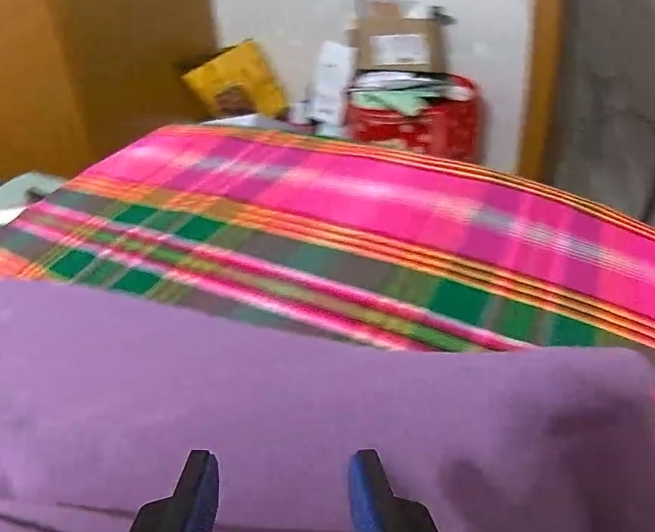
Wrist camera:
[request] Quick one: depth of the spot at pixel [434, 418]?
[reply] 20.4 cm
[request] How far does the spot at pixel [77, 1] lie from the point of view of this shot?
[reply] 89.0 cm
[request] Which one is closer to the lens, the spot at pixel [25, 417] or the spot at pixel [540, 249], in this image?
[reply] the spot at pixel [25, 417]
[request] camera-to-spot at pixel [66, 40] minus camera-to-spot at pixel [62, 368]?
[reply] 66.1 cm
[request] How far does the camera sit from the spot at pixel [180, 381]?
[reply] 23.3 cm
